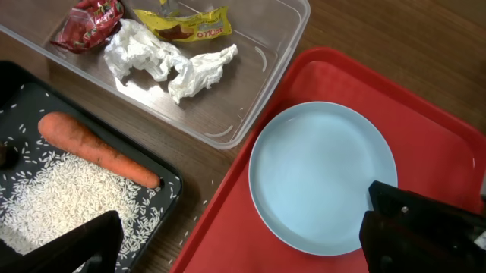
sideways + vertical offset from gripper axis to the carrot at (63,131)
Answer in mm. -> left 203, then down 43
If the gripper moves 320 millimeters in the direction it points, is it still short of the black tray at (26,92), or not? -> no
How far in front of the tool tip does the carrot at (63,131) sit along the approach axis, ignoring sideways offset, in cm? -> 17.9
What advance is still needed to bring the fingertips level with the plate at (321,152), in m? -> 0.211
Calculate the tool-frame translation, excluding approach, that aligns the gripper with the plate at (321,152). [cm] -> right 10.3, then down 8.8
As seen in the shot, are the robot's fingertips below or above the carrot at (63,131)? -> below
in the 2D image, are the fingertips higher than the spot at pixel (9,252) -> yes
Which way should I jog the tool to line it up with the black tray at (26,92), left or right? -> left
